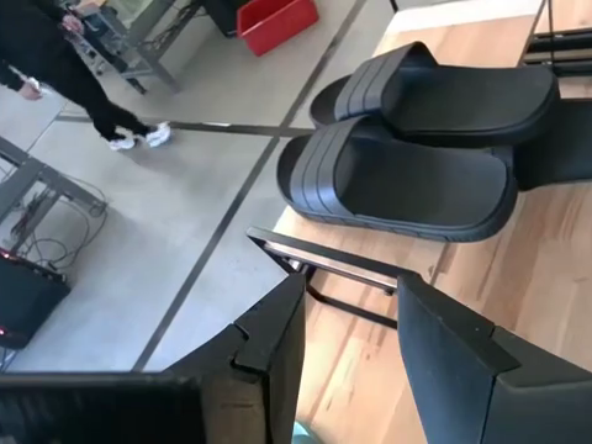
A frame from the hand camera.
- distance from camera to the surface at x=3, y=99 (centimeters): 486
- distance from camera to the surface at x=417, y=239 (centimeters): 35
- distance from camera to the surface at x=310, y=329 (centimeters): 54
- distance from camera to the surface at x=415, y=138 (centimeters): 39
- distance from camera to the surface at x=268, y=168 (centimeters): 219
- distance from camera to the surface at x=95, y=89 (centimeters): 250
